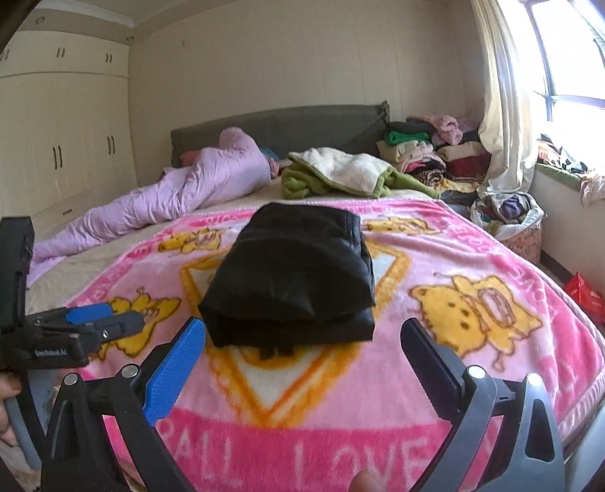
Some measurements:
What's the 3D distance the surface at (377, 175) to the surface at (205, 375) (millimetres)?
1029
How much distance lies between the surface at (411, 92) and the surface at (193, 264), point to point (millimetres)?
2520
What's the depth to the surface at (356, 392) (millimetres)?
217
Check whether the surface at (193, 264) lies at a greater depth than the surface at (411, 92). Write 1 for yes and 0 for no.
0
